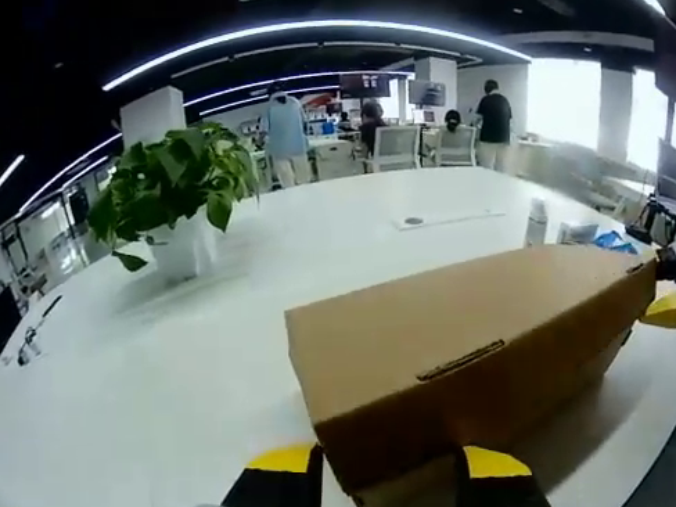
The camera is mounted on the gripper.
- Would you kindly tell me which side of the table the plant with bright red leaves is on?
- The plant on the left side of the table actually has green leaves, not red ones.
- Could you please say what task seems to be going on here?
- Handling a cardboard box on a table
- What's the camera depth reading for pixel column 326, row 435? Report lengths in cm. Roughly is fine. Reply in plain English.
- Somewhere near 8 centimeters.
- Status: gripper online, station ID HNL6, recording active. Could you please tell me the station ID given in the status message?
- The station ID is HNL6.
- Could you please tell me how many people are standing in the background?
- Two people
